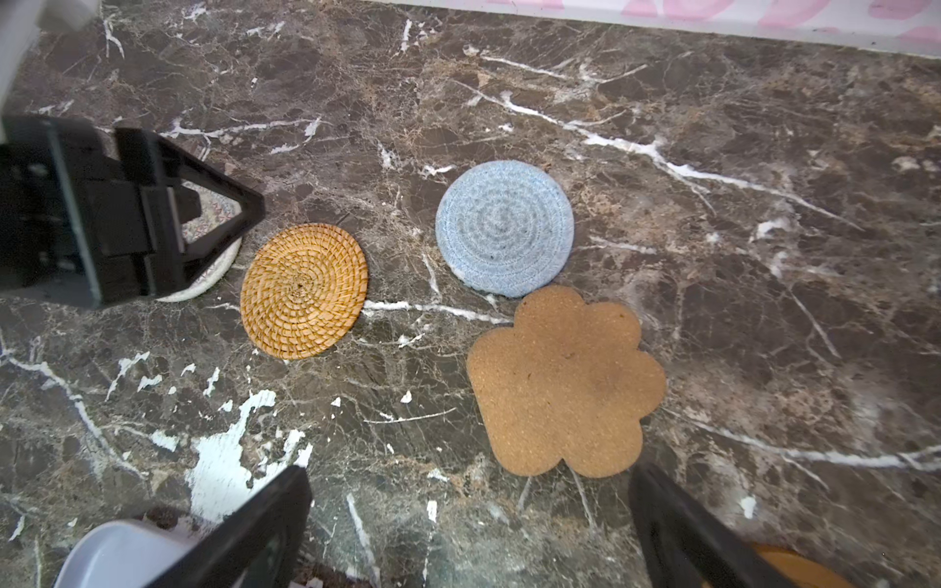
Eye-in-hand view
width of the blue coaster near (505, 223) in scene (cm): 10.7
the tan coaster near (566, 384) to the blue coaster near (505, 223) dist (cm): 11.9
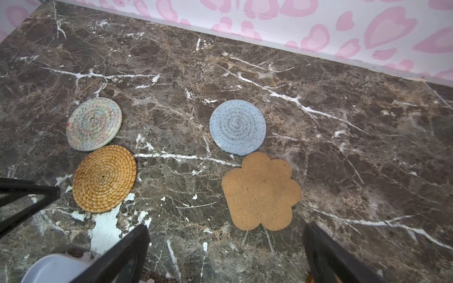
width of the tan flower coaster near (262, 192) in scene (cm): 11.6
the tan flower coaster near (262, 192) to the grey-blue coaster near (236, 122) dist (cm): 12.4
